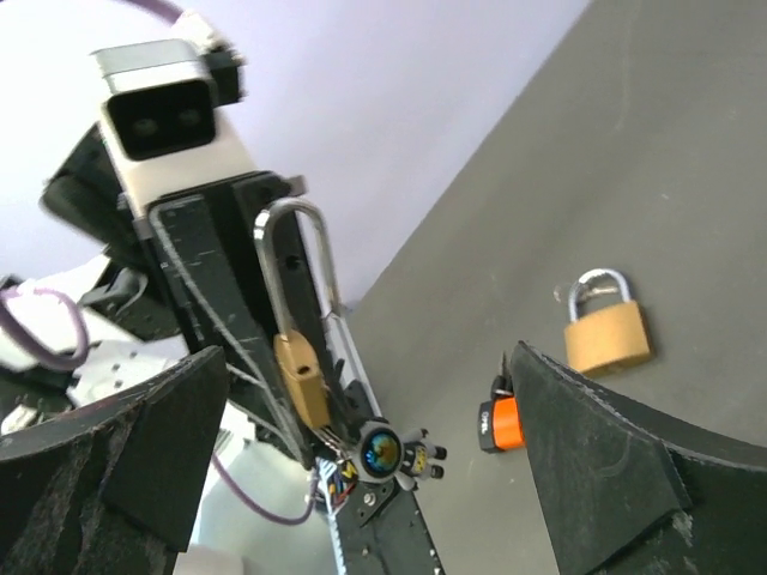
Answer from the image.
If the gripper moves 30 cm in the direction it points, is it still short of the tiny brass padlock located at (605, 340), or not?
No.
Along the line the hand is pointing, how far ahead of the fingertips does the large brass padlock located at (302, 376) lie (centimeters)?
0.8 cm more.
left/right distance from the fingertips to the tiny brass padlock located at (605, 340)
(Unit: centimeters)
18.4 cm right or so.
How far do the fingertips need to slide left or right to match up with the large brass padlock located at (302, 376) (centimeters)?
2.6 cm left to line up with the large brass padlock located at (302, 376).
